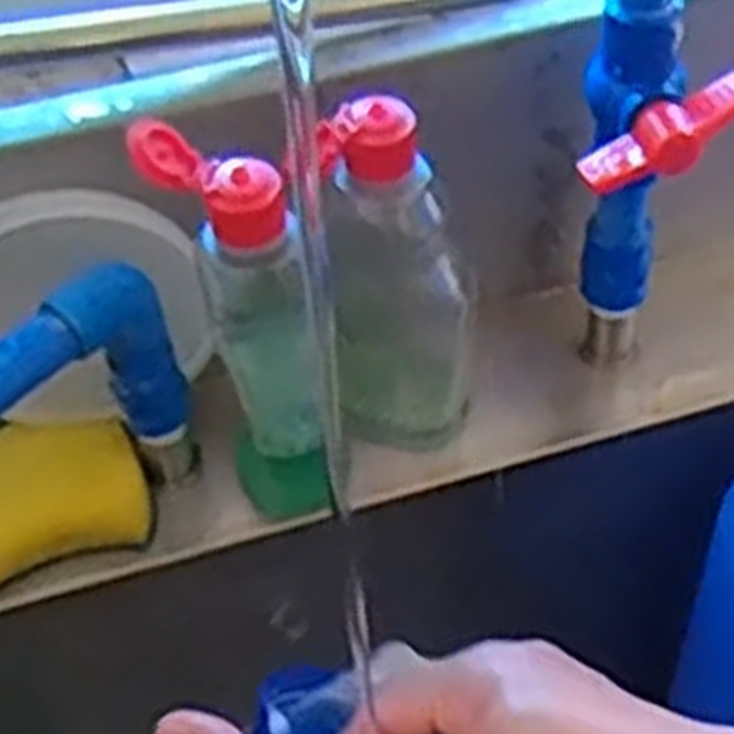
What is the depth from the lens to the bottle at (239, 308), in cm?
53.3
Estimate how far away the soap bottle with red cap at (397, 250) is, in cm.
56.3
